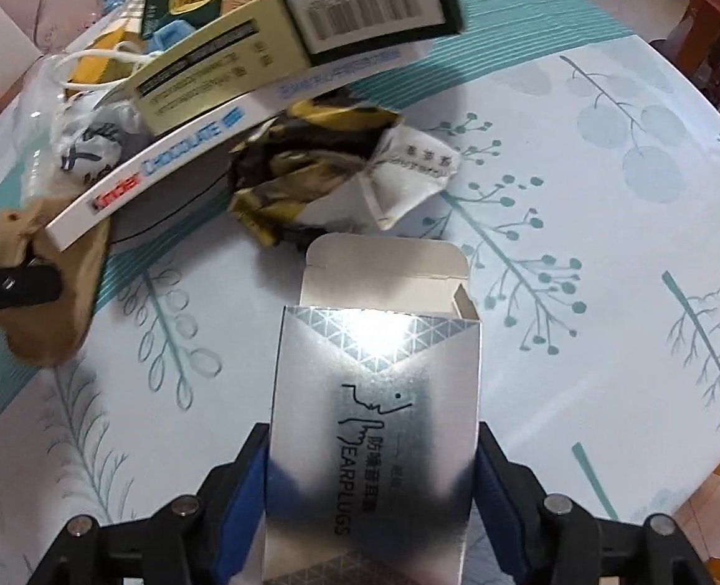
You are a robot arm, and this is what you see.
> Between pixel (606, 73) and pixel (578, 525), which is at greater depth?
pixel (606, 73)
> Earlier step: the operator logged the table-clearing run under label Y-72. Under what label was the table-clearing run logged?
Y-72
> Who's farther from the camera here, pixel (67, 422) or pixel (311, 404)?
pixel (67, 422)
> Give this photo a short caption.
Gripper at a cluttered table with patterned cloth
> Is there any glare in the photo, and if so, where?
Yes, on the shiny silver box
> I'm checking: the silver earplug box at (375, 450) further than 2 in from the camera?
Yes.
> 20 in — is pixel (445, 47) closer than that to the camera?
Yes.
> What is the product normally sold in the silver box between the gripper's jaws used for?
Blocking out noise
